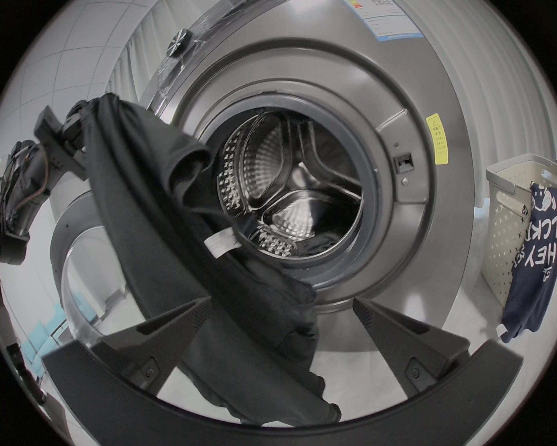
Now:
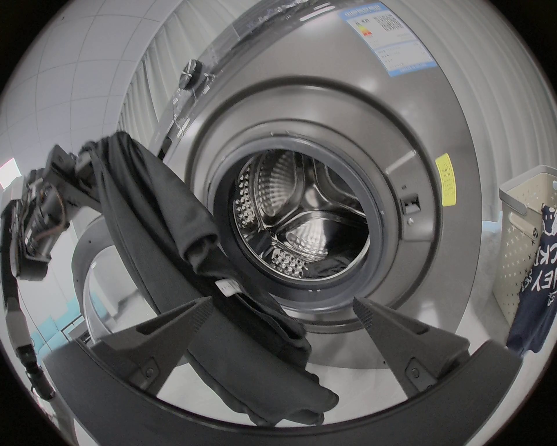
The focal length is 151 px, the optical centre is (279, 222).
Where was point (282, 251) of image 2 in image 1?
[268, 235]
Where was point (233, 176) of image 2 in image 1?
[218, 146]
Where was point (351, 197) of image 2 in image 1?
[340, 176]
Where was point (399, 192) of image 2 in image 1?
[392, 150]
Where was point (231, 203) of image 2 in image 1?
[214, 177]
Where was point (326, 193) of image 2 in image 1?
[314, 172]
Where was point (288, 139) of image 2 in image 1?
[278, 97]
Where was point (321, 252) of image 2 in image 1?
[308, 235]
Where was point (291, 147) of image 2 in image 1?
[280, 104]
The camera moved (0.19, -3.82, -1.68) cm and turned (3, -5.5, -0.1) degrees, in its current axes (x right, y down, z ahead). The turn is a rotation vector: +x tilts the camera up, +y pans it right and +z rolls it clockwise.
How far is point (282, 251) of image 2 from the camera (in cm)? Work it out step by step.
In image 1: (268, 235)
Lens distortion: small
With the camera's turn undone = (268, 235) rotated by (-3, 5.5, 0.1) degrees = (282, 243)
Parallax in y = 243 − 251 = -8 px, too small to triangulate
Depth by eye ≈ 58.1 cm
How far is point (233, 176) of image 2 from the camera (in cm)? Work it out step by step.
In image 1: (218, 146)
Lens distortion: too large to triangulate
Depth by eye ≈ 27.6 cm
